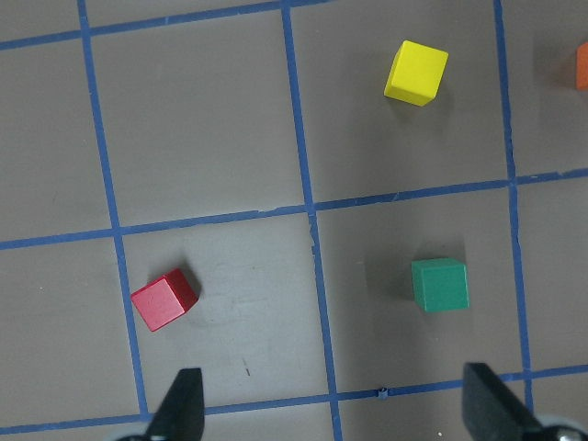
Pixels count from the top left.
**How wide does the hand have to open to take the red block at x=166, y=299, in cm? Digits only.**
6.2

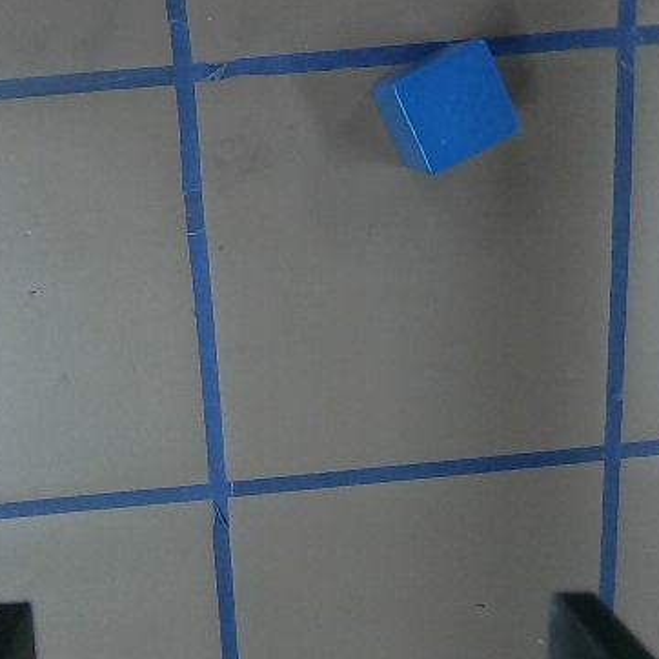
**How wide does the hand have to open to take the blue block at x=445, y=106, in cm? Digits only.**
5.7

